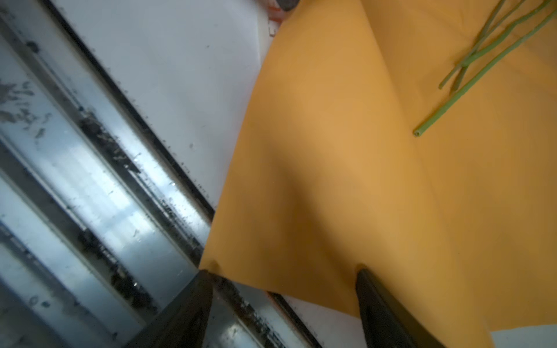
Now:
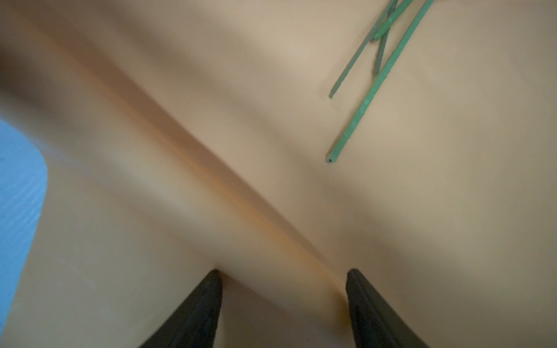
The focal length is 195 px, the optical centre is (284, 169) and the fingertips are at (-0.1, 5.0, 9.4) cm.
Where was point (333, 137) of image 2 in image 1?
[419, 120]
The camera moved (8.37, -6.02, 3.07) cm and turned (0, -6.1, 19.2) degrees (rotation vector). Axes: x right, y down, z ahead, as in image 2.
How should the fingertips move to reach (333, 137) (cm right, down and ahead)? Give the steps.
Same point in image 1: (419, 120)
Lens distortion: small
Corrected for the turn = (419, 120) rotated by (0, 6.1, -19.2) degrees = (425, 68)
Disparity in x = 425 - 333 = 92 px
Pixels from centre = 425 - 284 = 141 px
Depth = (focal length · move right - pixels from centre · move ahead) / disparity = (195 · 8.37 - 141 · 3.07) / 92 = (1632.15 - 432.87) / 92 = 1199.28 / 92 = 13.0 cm
Right of the camera = (x - centre x) · depth / focal length = (333 - 284) · 13.0 / 195 = 3.3 cm
Down from the camera = (y - centre y) · depth / focal length = (137 - 169) · 13.0 / 195 = -2.1 cm
Offset = (right, down, depth) - fingertips = (3.3, -2.1, 13.0) - (-0.1, 5.0, 9.4) = (3.4, -7.1, 3.6) cm
Would closing now pinch that exact spot? no
